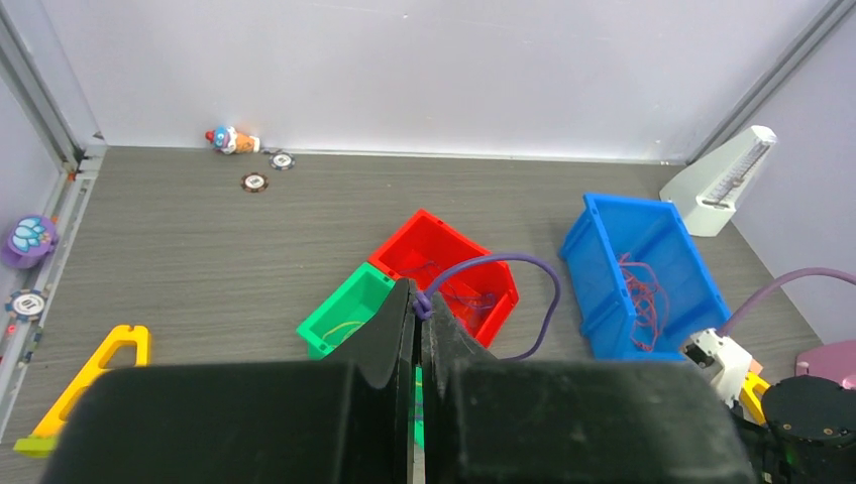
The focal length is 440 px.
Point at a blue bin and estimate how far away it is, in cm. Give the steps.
Position in the image: (634, 227)
Endpoints: (579, 304), (693, 245)
Size in the image = √((693 − 579)² + (304 − 245)²) = 128 px
Actual size ≈ 18.1 cm
Distance from the camera = focal length × actual size / size in the image = 440 × 18.1 / 128 = 62.2 cm
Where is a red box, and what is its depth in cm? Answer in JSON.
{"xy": [426, 247], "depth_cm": 62.8}
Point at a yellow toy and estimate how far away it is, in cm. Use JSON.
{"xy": [129, 335], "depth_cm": 48.0}
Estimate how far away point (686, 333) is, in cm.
60.3
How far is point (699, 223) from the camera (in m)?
0.786
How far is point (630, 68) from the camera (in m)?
0.744
